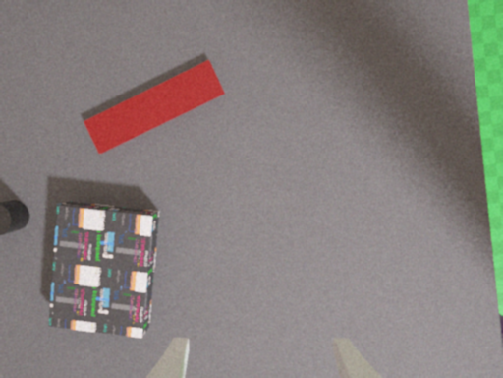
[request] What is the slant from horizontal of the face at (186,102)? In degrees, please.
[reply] 1
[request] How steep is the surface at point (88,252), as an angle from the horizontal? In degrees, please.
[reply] 0
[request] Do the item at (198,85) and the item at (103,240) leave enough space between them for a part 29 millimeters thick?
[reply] Yes
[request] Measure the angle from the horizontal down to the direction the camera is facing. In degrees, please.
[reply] 85
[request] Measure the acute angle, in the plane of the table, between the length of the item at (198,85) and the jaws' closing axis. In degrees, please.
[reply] 26
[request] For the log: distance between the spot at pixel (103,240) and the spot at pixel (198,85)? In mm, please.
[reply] 163
